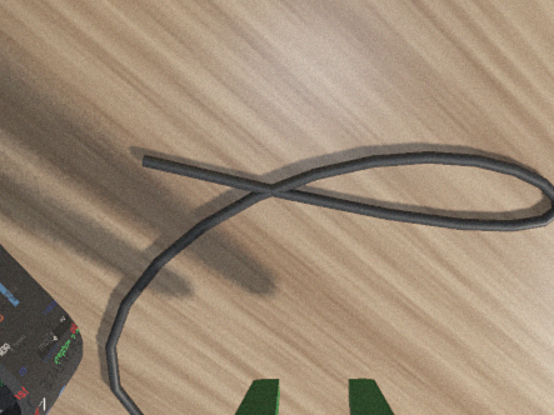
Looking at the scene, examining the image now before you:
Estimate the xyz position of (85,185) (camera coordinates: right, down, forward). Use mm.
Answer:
(-61, -7, 170)

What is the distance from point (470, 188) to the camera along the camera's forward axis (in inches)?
6.42

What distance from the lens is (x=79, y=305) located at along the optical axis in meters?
0.18

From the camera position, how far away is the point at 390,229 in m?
0.17

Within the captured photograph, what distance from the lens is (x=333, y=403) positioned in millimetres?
194

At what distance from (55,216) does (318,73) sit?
3.81 inches

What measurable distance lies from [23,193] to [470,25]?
0.15 metres

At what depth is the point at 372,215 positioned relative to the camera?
0.539 feet

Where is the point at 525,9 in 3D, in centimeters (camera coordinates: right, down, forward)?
(7.1, -5.6, 14.5)

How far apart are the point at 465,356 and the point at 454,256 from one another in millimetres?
41

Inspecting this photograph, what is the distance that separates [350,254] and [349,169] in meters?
0.03

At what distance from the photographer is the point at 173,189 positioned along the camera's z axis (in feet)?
0.55

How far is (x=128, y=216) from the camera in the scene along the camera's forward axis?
0.17 m

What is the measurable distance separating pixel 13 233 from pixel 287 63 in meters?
0.11

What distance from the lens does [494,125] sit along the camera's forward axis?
156 millimetres

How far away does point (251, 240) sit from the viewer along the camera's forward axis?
173mm

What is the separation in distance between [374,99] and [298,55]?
2.6 centimetres

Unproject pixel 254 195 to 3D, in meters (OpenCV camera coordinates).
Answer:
(-0.007, -0.004, 0.164)
